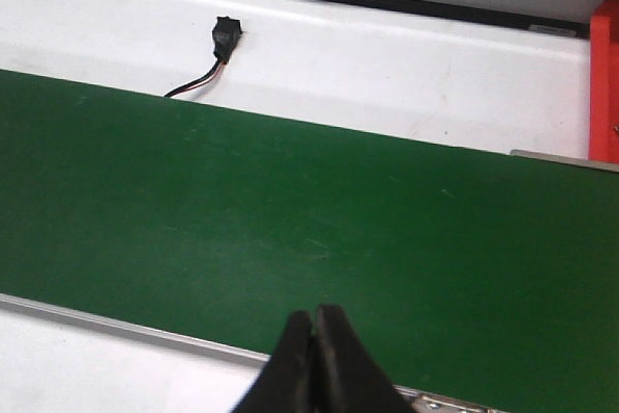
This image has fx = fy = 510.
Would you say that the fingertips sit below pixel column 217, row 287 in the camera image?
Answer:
yes
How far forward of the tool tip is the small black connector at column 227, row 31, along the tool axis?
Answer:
366 millimeters
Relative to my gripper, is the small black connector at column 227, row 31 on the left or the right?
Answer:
left
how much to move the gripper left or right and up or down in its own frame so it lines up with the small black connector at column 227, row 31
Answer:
77 millimeters left, 59 millimeters up
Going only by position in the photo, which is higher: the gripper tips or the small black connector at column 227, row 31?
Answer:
the small black connector at column 227, row 31
